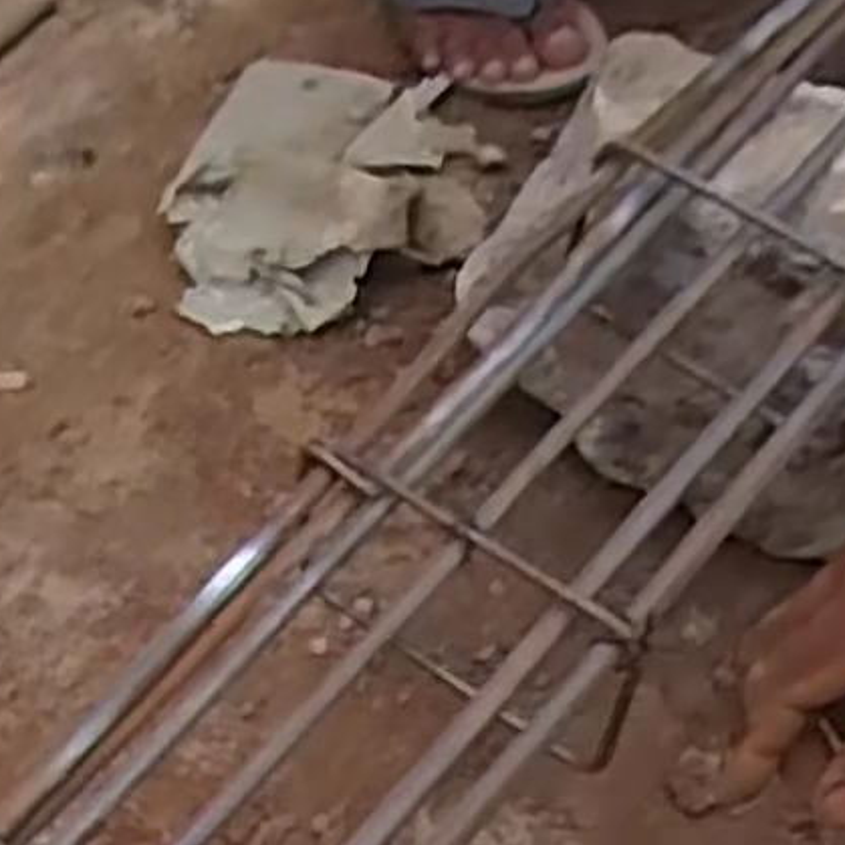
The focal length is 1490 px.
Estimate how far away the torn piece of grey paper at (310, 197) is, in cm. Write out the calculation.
Edge pixels: (159, 206), (485, 208)
Physical size ≈ 19.7 cm
Size in pixels = sqrt((485 - 159)^2 + (208 - 206)^2) = 326 px
Depth = focal length * physical size / size in pixels = 1490 * 19.7 / 326 = 90.0 cm
